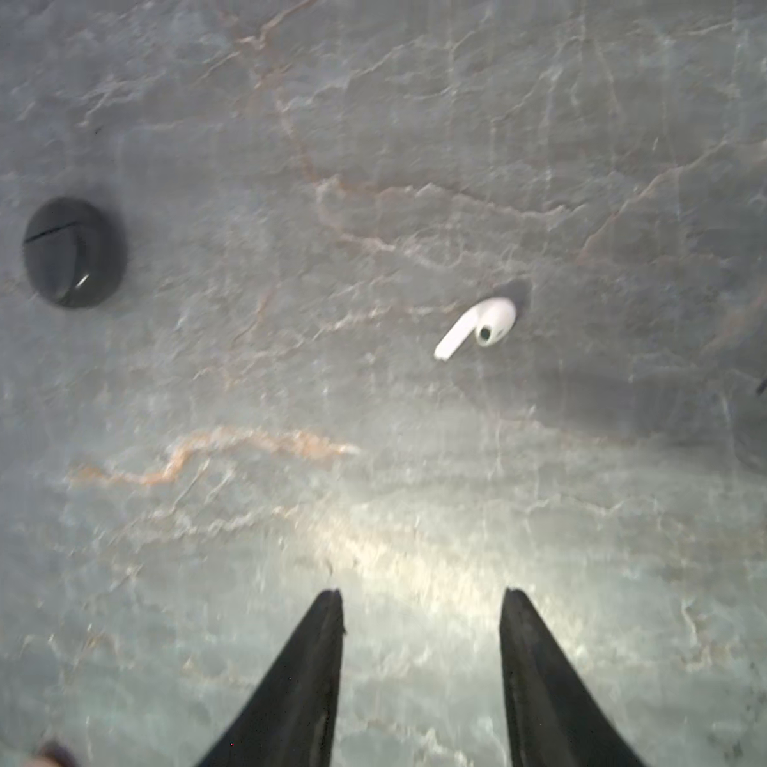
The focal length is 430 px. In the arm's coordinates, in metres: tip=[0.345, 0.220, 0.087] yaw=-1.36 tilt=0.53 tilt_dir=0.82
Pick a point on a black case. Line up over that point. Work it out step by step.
Black case: pixel (73, 253)
Spot straight below the gripper: (477, 502)
Error right in the picture ~ -0.181 m
Error up in the picture ~ 0.095 m
Picture right, in the arm's axes = (cos(yaw), sin(yaw)) = (cos(-1.36), sin(-1.36)) = (0.209, -0.978)
Picture up, in the arm's axes = (-sin(yaw), cos(yaw)) = (0.978, 0.209)
Move = error right * picture right + error up * picture up = -0.181 * (0.209, -0.978) + 0.095 * (0.978, 0.209) = (0.055, 0.197) m
Goal = tip + move = (0.345, 0.220) + (0.055, 0.197) = (0.400, 0.417) m
Distance to move = sqrt(0.055**2 + 0.197**2) = 0.205 m
Lined up to begin with (within 0.02 m)? 0.205 >= 0.02, so no
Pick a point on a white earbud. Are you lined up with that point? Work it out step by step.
White earbud: pixel (477, 326)
Spot straight below the gripper: (477, 502)
Error right in the picture ~ 0.003 m
Error up in the picture ~ 0.062 m
Picture right, in the arm's axes = (cos(yaw), sin(yaw)) = (cos(-1.36), sin(-1.36)) = (0.209, -0.978)
Picture up, in the arm's axes = (-sin(yaw), cos(yaw)) = (0.978, 0.209)
Move = error right * picture right + error up * picture up = 0.003 * (0.209, -0.978) + 0.062 * (0.978, 0.209) = (0.061, 0.010) m
Goal = tip + move = (0.345, 0.220) + (0.061, 0.010) = (0.406, 0.230) m
Distance to move = sqrt(0.061**2 + 0.010**2) = 0.062 m
Lined up (within 0.02 m)? 0.062 >= 0.02, so no
